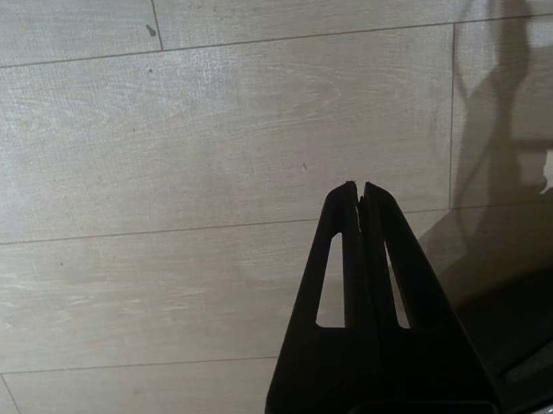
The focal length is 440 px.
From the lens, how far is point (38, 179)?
51.6 cm

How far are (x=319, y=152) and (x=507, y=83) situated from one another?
20.2cm

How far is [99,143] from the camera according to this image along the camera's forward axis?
49.0 centimetres

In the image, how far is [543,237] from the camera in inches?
18.72

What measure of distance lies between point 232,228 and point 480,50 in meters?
0.321

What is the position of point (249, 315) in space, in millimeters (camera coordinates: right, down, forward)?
(-32, 138, 559)

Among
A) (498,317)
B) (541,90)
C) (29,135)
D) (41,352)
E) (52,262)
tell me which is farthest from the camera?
(41,352)

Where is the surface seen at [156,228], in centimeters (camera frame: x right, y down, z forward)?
(-13.8, 2.5, 52.4)

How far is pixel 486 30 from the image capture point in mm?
401

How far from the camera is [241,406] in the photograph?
24.51 inches

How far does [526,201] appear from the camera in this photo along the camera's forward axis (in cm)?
46.2

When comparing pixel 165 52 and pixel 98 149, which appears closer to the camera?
pixel 165 52

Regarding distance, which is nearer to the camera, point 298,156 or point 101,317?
point 298,156

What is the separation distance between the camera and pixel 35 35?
17.86 inches

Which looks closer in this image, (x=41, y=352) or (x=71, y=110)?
(x=71, y=110)

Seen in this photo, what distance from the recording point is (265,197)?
0.494 m

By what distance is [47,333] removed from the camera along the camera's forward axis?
606 mm

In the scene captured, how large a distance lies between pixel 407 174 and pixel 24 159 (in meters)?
0.420

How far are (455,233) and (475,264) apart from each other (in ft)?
0.167

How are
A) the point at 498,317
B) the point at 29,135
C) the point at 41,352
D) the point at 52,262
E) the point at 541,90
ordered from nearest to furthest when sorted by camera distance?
the point at 541,90
the point at 498,317
the point at 29,135
the point at 52,262
the point at 41,352

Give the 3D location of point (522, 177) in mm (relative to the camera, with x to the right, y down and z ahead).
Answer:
(269, -33, 452)

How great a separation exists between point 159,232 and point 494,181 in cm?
38.5

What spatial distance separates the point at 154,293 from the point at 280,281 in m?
0.160
